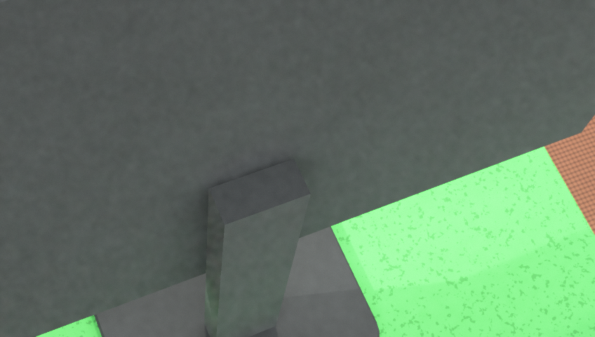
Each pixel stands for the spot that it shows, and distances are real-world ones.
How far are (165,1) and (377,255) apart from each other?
1.671 feet

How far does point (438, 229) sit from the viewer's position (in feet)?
2.864

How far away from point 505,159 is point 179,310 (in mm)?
298

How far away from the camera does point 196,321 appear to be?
0.803 m

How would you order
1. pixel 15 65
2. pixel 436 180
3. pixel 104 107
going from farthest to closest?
pixel 436 180 > pixel 104 107 > pixel 15 65

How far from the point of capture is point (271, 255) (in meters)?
0.637

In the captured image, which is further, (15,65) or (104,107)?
(104,107)

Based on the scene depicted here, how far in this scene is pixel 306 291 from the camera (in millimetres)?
824

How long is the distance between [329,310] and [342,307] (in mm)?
12

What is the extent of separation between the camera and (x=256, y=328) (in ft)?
2.590

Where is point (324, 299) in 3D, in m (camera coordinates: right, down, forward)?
(0.023, 0.113, 0.823)

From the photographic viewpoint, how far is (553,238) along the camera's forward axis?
881 millimetres

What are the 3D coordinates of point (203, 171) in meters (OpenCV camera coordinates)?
(-0.054, 0.002, 0.542)

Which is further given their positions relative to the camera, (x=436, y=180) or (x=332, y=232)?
(x=332, y=232)

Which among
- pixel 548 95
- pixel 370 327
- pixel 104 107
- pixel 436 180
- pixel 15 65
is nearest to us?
pixel 15 65

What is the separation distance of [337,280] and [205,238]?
0.225 m

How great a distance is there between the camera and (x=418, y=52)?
523 mm

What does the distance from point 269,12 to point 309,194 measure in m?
0.166

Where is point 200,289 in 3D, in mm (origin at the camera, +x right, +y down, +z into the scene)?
(-83, 104, 816)

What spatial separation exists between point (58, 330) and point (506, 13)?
0.471 metres

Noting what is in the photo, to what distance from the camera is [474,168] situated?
0.746m

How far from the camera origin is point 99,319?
31.32 inches

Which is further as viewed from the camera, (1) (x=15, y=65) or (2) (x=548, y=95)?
(2) (x=548, y=95)
